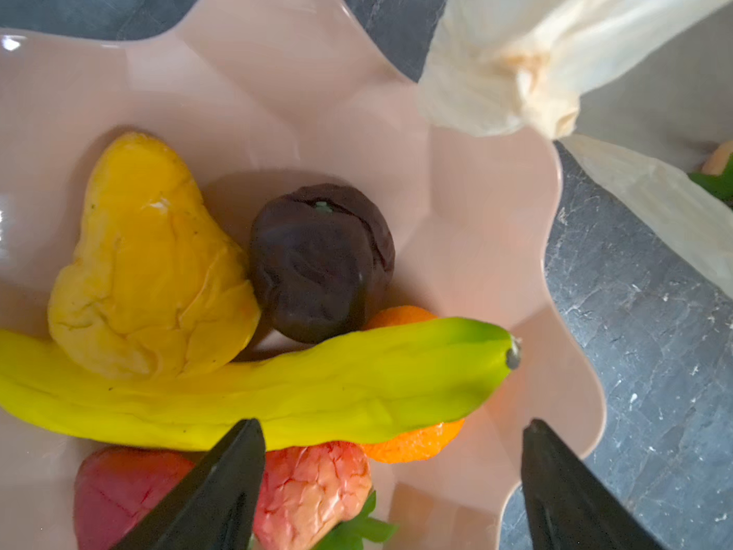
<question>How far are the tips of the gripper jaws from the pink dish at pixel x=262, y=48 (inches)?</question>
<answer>~4.9 in</answer>
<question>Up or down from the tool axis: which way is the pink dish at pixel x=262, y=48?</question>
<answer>up</answer>
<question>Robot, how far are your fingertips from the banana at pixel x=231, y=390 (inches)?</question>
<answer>~2.8 in</answer>
